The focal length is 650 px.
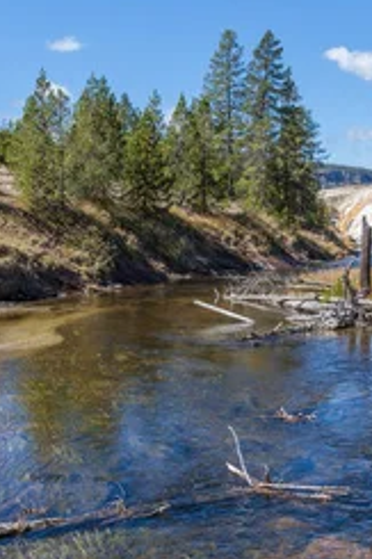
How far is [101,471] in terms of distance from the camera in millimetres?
12272

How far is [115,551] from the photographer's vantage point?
9.14m

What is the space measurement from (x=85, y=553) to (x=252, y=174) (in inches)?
2663

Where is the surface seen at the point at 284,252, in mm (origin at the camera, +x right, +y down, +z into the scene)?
(11791, -3224, 76281)

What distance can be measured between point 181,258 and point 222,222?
1308 cm

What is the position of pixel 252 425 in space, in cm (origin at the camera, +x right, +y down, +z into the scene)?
(153, 330, 1459)

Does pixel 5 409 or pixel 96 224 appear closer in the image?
pixel 5 409

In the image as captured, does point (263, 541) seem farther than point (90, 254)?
No

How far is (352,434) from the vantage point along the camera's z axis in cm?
1368

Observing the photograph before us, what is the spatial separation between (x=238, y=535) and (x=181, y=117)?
6976 centimetres

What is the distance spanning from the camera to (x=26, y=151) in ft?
168

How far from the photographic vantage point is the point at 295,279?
5058 cm

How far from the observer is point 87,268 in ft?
161

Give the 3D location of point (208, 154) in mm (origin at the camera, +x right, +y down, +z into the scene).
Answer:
(2714, -13476, 70689)

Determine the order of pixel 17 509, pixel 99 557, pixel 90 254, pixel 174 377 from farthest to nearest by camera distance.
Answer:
pixel 90 254, pixel 174 377, pixel 17 509, pixel 99 557

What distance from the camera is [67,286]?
4560 cm

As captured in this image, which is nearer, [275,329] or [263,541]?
[263,541]

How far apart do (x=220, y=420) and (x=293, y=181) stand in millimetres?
64221

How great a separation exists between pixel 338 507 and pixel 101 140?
49874 mm

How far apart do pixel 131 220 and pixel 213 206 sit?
54.4 feet

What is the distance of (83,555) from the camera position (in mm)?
9029

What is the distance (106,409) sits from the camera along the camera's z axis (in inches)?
642

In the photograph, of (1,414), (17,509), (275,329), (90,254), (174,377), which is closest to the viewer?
(17,509)
